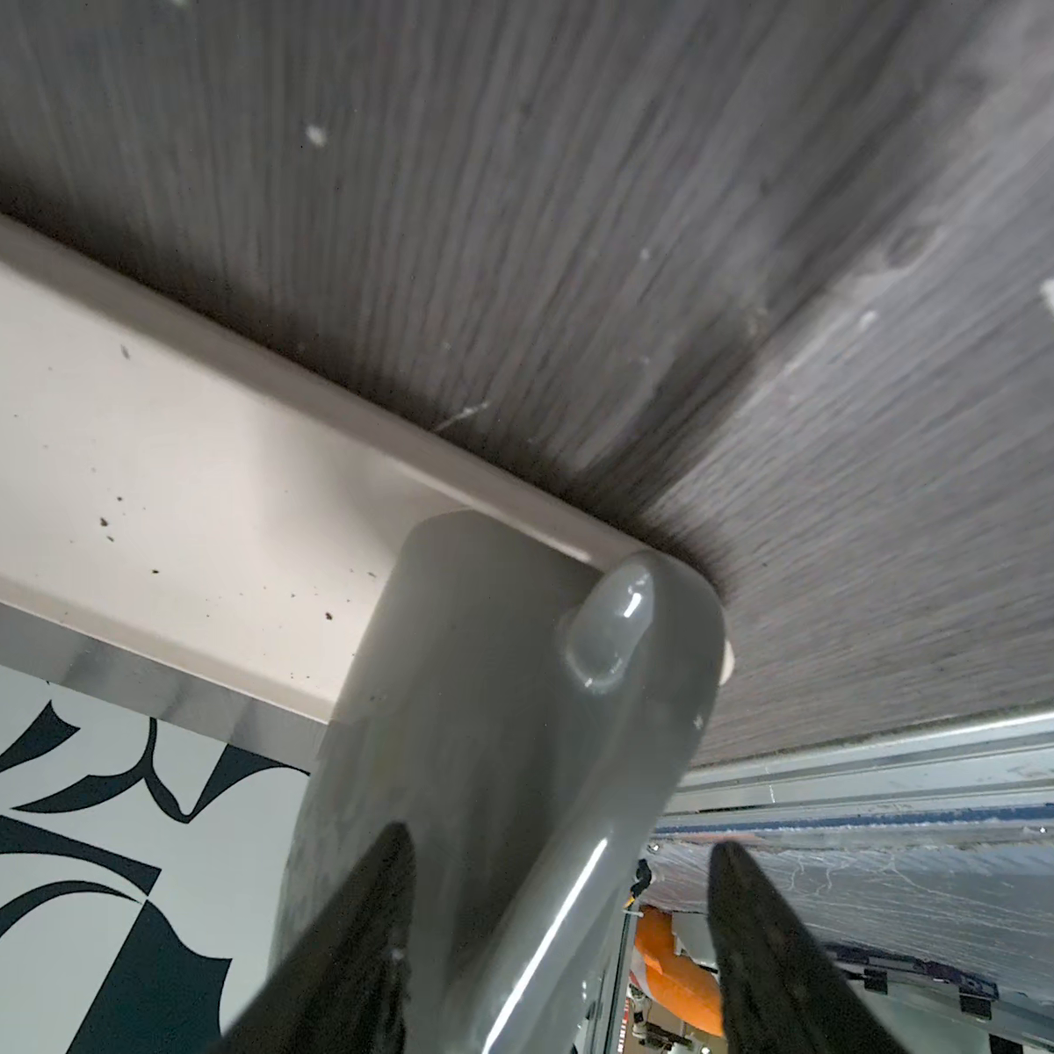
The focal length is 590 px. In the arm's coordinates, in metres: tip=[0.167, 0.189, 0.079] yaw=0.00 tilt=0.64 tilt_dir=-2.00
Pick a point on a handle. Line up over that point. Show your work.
Handle: pixel (655, 609)
Going straight down, the gripper lands at: (637, 540)
Gap right in the image ≈ 0.006 m
Gap up in the image ≈ 0.012 m (measured in the arm's xy plane; from this camera angle, the point appears below the landing spot)
Image right, in the arm's axes = (cos(yaw), sin(yaw)) = (cos(0.00), sin(0.00)) = (1.000, 0.000)
Image up, in the arm's axes = (-sin(yaw), cos(yaw)) = (0.000, 1.000)
Move = gap right × image right + gap up × image up = 0.006 × (1.000, 0.000) + 0.012 × (0.000, 1.000) = (0.006, 0.012) m
Target = tip + move = (0.167, 0.189) + (0.006, 0.012) = (0.173, 0.201) m
Distance to move = √(0.006² + 0.012²) = 0.013 m
Lined up before moving (within 0.02 m)? 0.013 < 0.02, so yes
